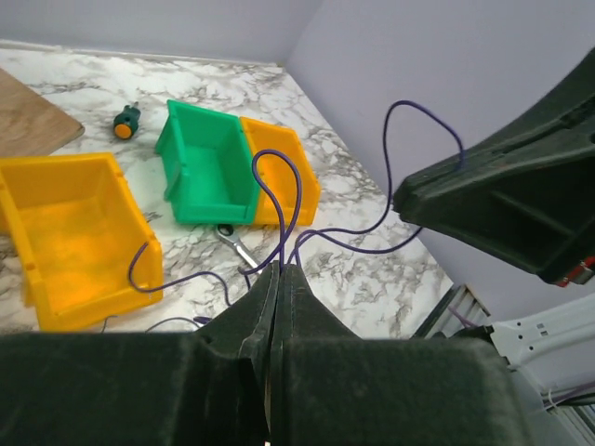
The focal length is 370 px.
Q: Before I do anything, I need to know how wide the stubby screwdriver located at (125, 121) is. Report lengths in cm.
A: I'd put it at 3cm.
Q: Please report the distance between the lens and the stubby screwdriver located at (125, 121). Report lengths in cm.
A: Close to 53cm.
